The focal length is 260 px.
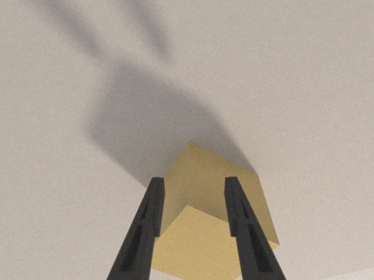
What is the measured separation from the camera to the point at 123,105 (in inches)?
6.43

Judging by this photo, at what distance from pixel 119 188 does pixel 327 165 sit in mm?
157

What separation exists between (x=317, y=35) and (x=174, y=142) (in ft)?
0.347

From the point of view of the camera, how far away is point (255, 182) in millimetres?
180

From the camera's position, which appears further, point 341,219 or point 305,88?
point 341,219

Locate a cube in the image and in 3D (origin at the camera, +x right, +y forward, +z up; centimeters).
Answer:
(205, 217), at (0.9, 13.0, -3.9)

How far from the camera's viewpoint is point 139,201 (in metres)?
0.209

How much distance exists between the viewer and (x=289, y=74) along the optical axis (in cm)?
14.9

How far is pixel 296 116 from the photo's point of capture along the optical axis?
0.537 feet

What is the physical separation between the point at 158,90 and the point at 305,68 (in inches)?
3.42

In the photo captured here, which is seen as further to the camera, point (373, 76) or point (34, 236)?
point (34, 236)

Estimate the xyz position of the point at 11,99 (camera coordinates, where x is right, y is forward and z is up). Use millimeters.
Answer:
(-112, 163, 26)

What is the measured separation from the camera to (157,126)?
0.171 metres

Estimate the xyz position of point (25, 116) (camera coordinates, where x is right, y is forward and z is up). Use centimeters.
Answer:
(-10.7, 16.9, 1.6)

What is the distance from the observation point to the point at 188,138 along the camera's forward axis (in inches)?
6.89

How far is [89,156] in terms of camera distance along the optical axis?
0.186 meters

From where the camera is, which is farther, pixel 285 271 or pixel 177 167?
pixel 285 271
